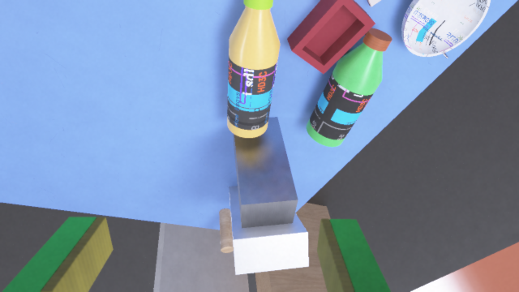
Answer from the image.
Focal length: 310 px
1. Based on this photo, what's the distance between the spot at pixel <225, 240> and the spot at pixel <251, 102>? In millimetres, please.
Roughly 331 mm
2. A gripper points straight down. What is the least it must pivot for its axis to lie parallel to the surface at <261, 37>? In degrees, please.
Roughly 65 degrees
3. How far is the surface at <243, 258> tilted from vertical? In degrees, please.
Roughly 53 degrees
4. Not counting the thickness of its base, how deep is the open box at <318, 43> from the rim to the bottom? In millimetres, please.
Roughly 20 mm
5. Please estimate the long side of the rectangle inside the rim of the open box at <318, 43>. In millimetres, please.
Roughly 63 mm
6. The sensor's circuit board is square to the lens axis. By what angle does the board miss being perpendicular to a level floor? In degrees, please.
Roughly 42 degrees
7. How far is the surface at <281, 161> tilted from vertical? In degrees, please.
Roughly 0 degrees
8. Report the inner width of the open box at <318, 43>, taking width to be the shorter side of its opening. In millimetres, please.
Roughly 39 mm
